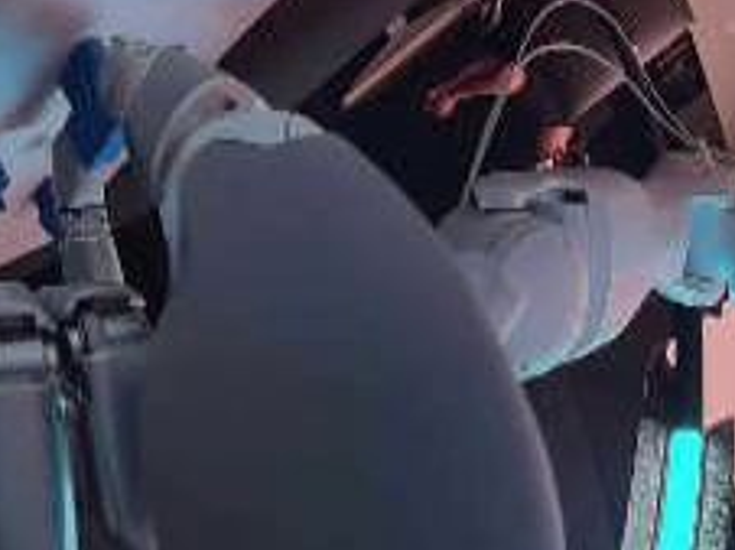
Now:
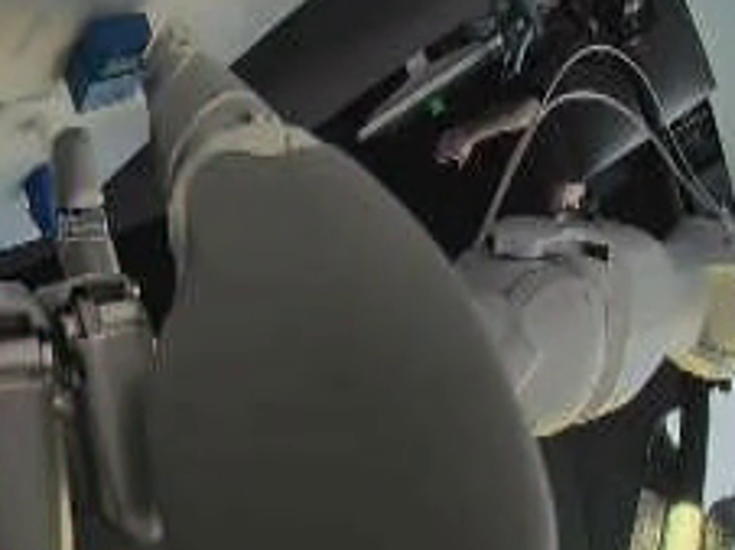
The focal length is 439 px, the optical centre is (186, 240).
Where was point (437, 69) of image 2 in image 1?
[416, 29]
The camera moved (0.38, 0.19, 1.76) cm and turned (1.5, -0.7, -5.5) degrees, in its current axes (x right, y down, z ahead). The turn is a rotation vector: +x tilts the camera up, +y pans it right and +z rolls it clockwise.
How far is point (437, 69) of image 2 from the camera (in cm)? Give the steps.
In image 1: (416, 29)
Lens distortion: too large to triangulate
Estimated depth ≈ 137.1 cm
